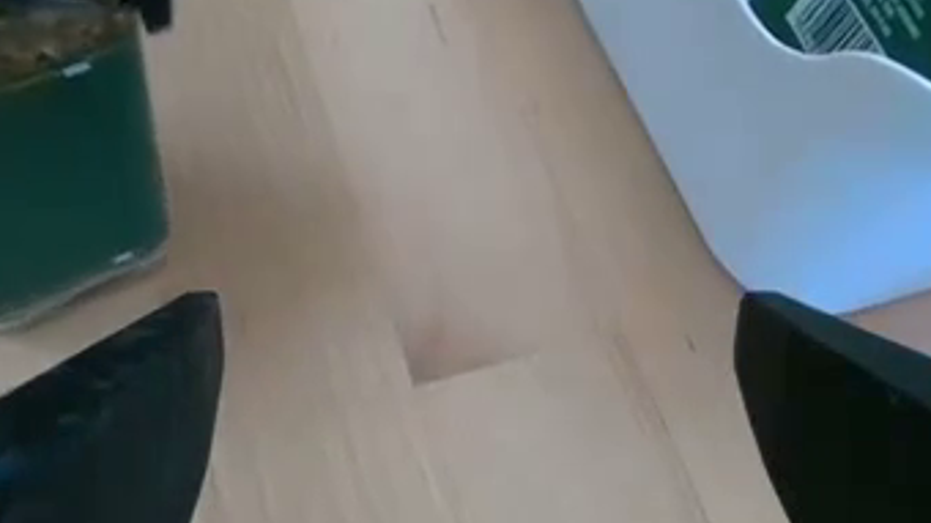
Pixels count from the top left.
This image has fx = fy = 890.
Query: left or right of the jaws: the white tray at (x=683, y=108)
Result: right
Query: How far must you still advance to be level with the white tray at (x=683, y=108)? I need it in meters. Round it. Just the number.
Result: 0.10
